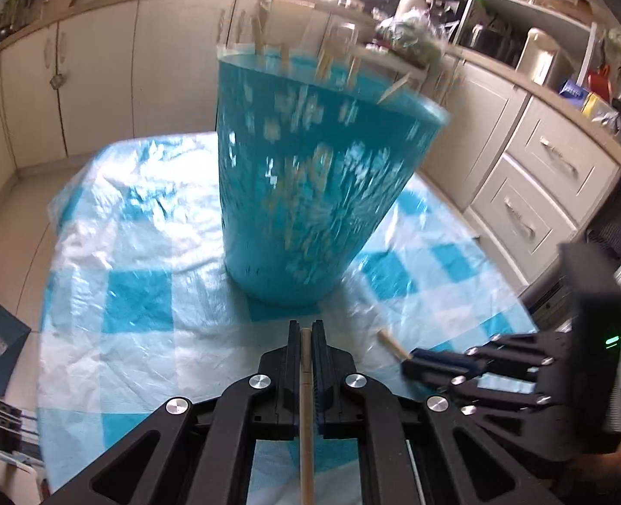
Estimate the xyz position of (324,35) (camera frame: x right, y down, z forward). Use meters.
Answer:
(0.064, -0.872, 0.809)

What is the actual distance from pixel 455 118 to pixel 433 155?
17.2 centimetres

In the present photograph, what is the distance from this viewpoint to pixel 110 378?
0.117m

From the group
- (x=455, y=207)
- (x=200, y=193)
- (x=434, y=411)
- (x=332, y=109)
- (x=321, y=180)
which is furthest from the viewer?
(x=455, y=207)

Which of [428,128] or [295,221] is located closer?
[428,128]

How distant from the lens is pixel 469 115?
694mm

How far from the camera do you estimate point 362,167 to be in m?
0.110

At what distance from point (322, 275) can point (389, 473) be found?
139 millimetres

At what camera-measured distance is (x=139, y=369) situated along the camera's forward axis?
130mm

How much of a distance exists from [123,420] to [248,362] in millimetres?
93

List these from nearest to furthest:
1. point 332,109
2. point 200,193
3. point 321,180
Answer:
point 332,109 → point 321,180 → point 200,193

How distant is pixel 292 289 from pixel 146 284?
0.111 metres

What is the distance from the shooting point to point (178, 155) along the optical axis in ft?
0.971

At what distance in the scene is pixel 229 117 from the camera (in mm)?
110

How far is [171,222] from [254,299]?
0.110 metres

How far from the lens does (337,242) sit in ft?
0.491

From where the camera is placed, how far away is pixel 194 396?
13.2 cm

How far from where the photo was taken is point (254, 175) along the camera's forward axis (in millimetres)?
120

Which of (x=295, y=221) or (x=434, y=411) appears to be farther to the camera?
(x=295, y=221)

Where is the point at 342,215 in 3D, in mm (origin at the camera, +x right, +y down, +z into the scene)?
(16, -19, 131)

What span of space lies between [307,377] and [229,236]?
0.334 feet

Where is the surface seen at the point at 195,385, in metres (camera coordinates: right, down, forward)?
(-0.070, 0.081, 0.137)

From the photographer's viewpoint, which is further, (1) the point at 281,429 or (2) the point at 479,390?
(2) the point at 479,390
